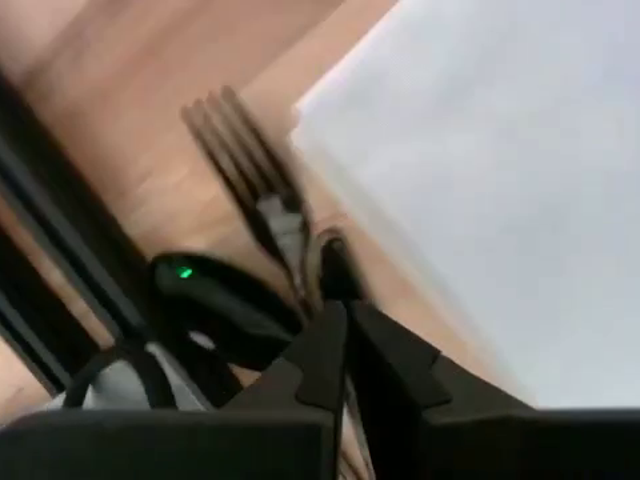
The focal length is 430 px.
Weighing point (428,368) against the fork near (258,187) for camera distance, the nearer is point (428,368).
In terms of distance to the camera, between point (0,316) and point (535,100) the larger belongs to point (0,316).
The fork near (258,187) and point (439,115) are 6 cm apart.
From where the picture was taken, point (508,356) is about 14 cm away.
